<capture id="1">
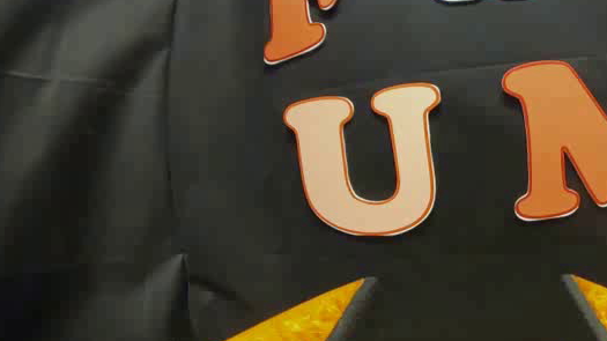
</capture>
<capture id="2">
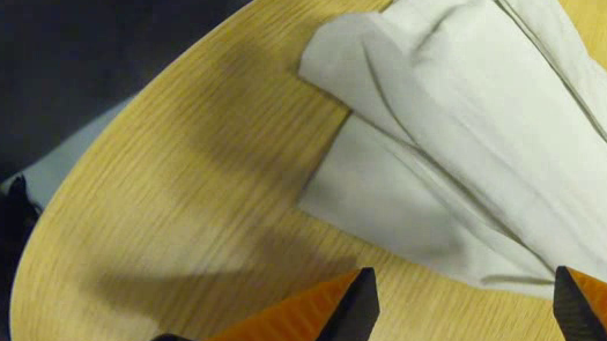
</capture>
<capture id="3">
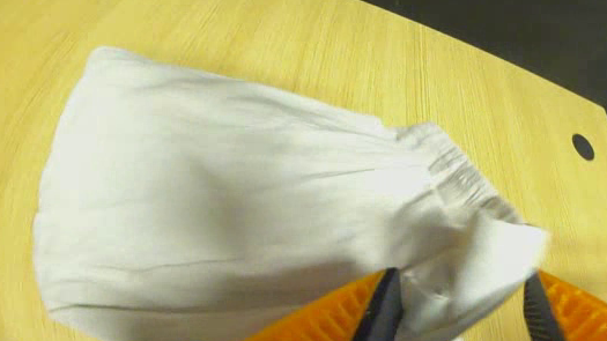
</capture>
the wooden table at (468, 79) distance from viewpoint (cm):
45.9
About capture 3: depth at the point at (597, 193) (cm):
43.5
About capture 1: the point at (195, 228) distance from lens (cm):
89.0
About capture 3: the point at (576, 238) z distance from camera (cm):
38.5
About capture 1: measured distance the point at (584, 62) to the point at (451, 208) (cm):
38.6
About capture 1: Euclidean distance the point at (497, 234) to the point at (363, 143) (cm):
31.6
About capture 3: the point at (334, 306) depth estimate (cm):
12.2
